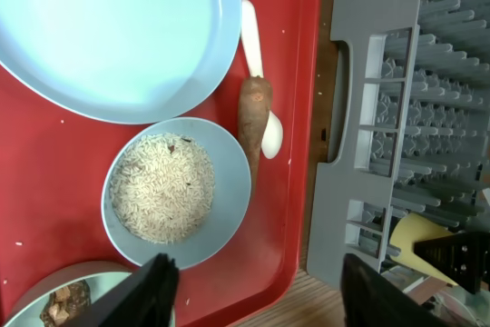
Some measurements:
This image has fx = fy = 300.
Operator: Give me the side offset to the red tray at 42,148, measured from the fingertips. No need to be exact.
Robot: 15 centimeters to the left
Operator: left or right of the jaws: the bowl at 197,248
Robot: left
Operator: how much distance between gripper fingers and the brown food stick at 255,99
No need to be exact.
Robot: 20 centimeters
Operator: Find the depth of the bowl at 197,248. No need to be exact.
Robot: 25 centimeters
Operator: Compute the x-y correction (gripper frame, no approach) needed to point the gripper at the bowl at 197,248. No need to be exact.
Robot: 5 centimeters to the left; 10 centimeters down
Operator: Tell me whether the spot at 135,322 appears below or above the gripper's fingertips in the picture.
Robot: below
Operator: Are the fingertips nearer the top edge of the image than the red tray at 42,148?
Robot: no
